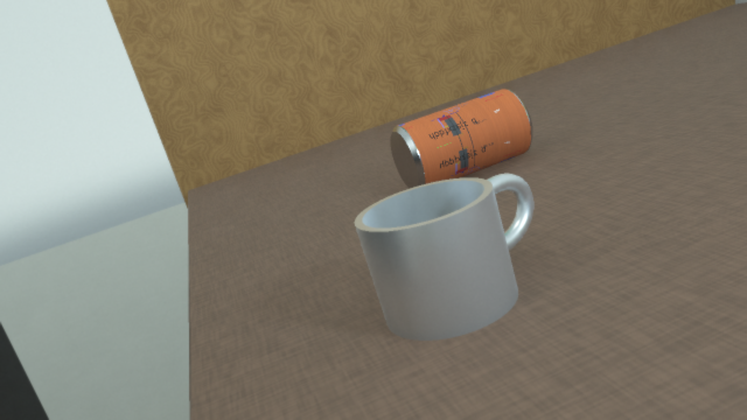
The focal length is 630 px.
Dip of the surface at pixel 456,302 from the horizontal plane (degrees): 90
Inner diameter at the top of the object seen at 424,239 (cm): 6.7
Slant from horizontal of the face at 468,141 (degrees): 84
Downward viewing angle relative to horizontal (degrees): 15
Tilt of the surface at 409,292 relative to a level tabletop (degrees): 89
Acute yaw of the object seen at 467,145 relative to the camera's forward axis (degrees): 75
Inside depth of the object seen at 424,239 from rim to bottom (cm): 5.3
